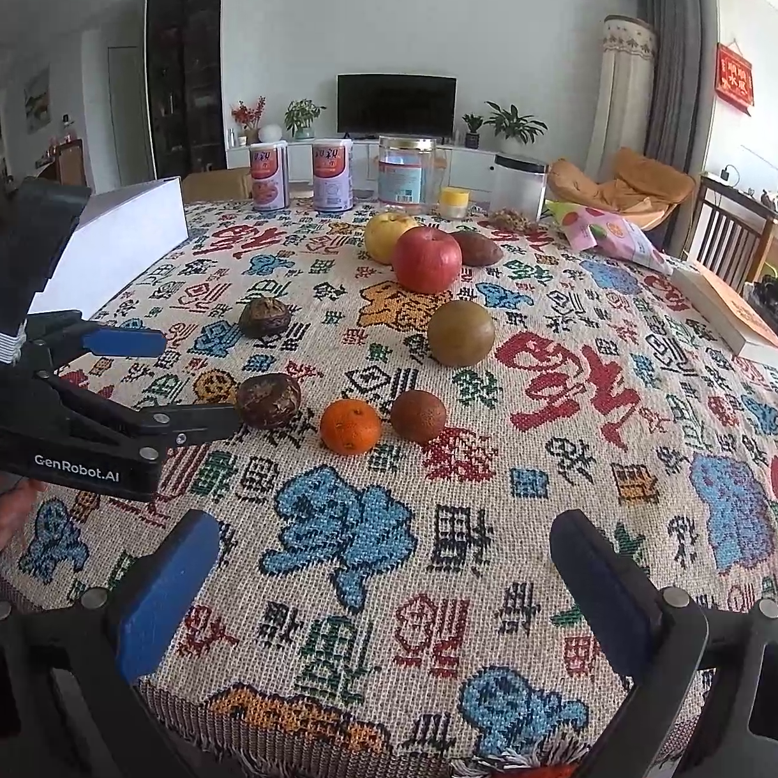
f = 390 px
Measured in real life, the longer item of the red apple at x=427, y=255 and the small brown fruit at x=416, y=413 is the red apple.
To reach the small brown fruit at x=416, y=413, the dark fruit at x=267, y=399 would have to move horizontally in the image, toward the right.
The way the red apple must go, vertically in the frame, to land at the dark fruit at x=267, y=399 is down.
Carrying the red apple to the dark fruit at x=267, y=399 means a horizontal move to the left in the frame.
